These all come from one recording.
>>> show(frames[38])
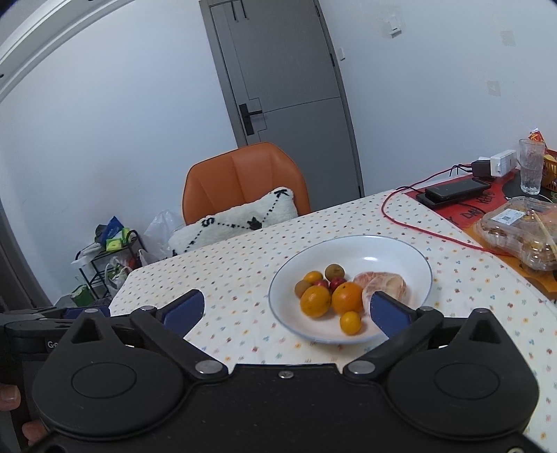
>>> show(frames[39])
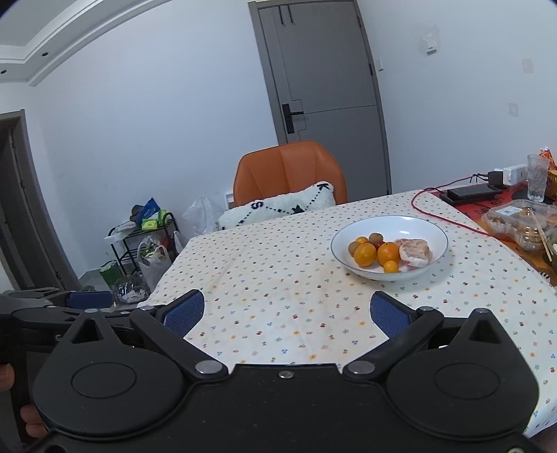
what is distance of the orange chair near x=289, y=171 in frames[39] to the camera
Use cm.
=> Looking through the camera, the orange chair near x=289, y=171 in frames[39] is about 115.0 cm away.
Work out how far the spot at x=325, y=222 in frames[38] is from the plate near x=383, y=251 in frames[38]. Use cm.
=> The direct distance between the spot at x=325, y=222 in frames[38] and the plate near x=383, y=251 in frames[38] works out to 21.3 cm.
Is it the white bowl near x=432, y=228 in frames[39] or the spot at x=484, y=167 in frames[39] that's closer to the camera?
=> Out of the white bowl near x=432, y=228 in frames[39] and the spot at x=484, y=167 in frames[39], closest to the camera is the white bowl near x=432, y=228 in frames[39].
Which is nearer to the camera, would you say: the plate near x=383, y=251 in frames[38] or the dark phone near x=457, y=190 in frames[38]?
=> The nearer to the camera, of the plate near x=383, y=251 in frames[38] and the dark phone near x=457, y=190 in frames[38], is the plate.
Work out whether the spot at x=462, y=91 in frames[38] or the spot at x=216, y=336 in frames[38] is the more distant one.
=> Between the spot at x=462, y=91 in frames[38] and the spot at x=216, y=336 in frames[38], the more distant from the lens is the spot at x=462, y=91 in frames[38].
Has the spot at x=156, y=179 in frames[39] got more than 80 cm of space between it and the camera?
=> Yes
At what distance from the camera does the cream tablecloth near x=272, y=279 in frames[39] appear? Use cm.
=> From where the picture was taken, the cream tablecloth near x=272, y=279 in frames[39] is about 46.4 cm away.
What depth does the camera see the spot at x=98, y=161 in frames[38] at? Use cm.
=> The depth of the spot at x=98, y=161 in frames[38] is 164.1 cm.
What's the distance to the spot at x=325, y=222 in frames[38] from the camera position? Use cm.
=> Looking through the camera, the spot at x=325, y=222 in frames[38] is about 56.8 cm away.
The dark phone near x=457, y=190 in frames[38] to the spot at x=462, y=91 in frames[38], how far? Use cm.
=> The spot at x=462, y=91 in frames[38] lies at a distance from the dark phone near x=457, y=190 in frames[38] of about 58.3 cm.
